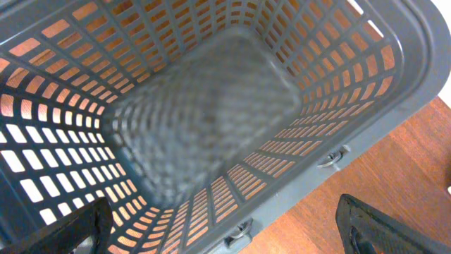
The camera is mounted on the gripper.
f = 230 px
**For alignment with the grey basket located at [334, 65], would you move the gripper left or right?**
Relative to the end effector, the grey basket located at [334, 65] falls on the right.

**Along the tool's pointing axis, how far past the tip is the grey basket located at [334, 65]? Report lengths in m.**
Ignoring sideways offset, the grey basket located at [334, 65] is ahead of the fingertips along the approach axis by 0.272 metres.

